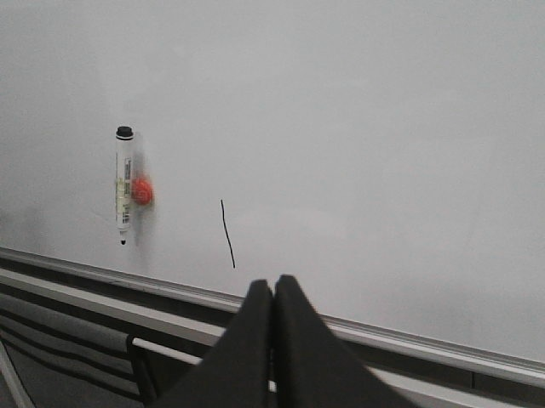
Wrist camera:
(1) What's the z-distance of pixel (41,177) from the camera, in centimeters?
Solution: 52.7 centimeters.
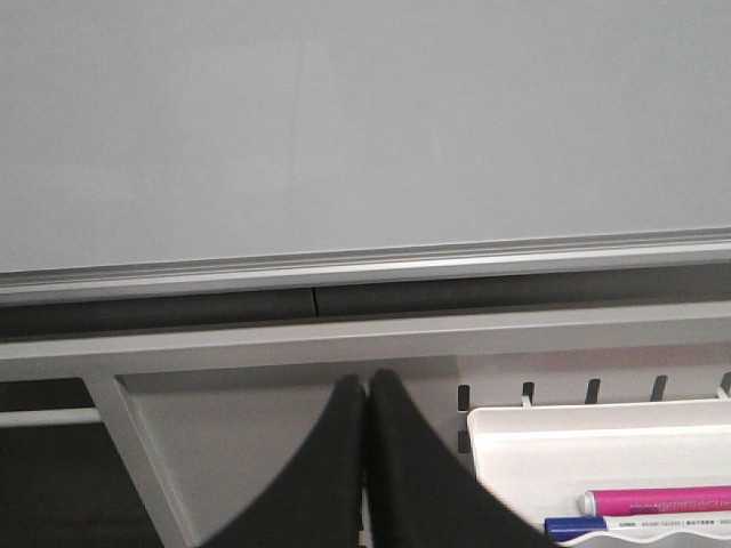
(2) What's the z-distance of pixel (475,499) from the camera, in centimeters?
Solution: 7.0 centimeters.
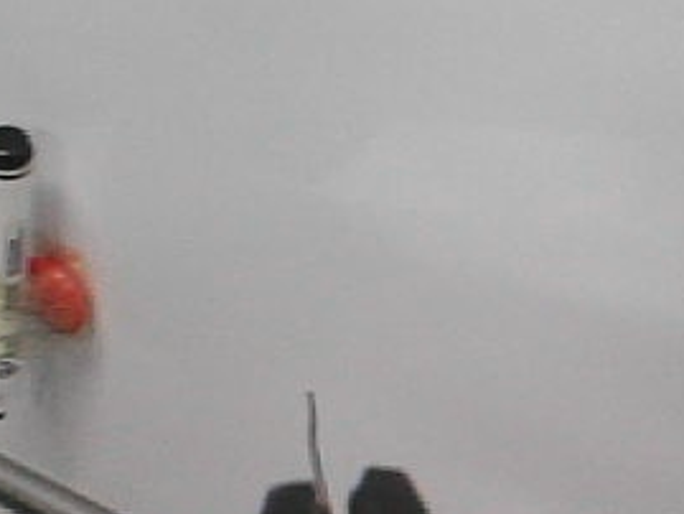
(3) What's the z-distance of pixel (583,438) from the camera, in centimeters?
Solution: 30.5 centimeters.
